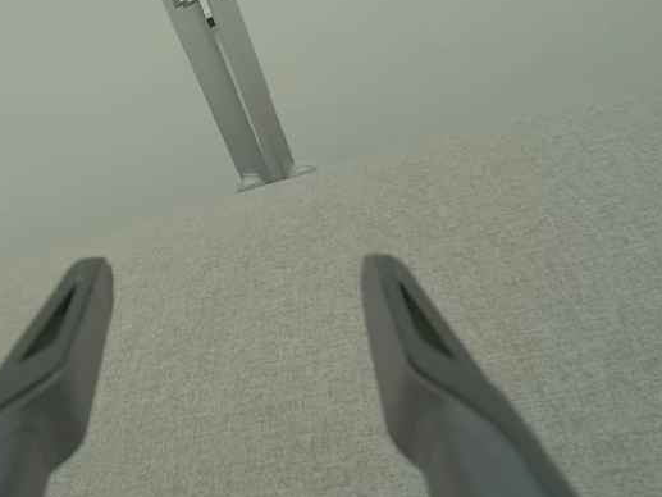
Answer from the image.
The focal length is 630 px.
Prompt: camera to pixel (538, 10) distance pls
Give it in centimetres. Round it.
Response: Looks like 71 centimetres.

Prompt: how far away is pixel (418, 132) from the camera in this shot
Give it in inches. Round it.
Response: 31 inches or so.

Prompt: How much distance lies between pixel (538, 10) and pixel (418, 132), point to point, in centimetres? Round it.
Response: Roughly 18 centimetres in a straight line.

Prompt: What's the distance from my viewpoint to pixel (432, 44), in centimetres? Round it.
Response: Roughly 72 centimetres.

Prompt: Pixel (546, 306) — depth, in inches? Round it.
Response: 12 inches, roughly.

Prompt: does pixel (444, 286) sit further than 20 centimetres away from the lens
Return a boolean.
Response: True

